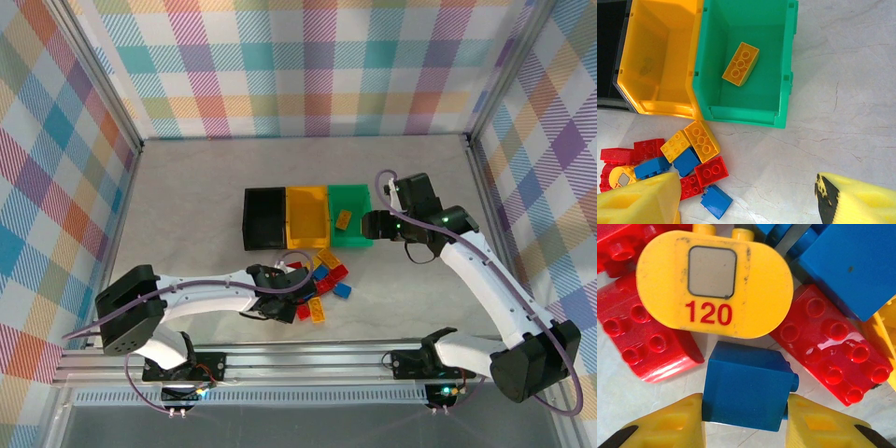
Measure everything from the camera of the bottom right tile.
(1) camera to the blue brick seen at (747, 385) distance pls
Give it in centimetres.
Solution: 8.2
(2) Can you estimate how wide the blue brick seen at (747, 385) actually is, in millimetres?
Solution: 38
